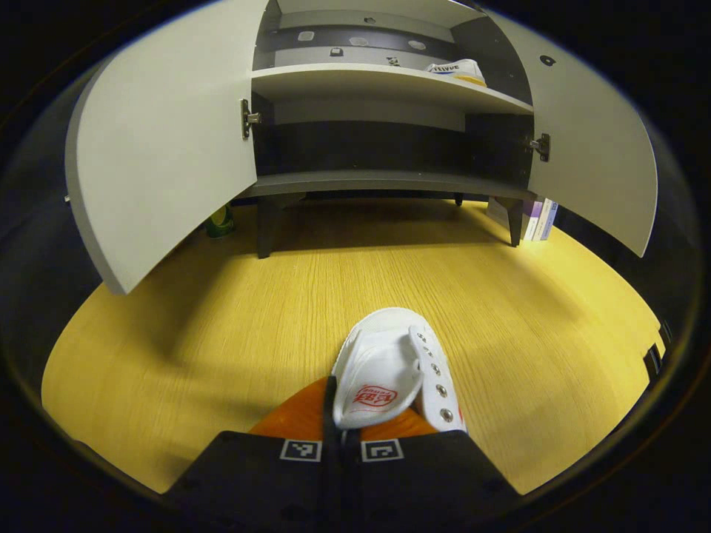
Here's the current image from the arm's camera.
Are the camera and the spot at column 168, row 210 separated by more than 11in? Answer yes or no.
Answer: no
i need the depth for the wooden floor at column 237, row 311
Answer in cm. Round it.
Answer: 27cm
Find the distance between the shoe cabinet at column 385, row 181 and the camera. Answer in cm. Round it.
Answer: 30cm
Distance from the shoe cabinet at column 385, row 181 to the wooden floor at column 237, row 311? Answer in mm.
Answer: 273mm
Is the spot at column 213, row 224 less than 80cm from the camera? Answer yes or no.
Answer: yes
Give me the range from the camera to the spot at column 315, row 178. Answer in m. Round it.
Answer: 0.30m
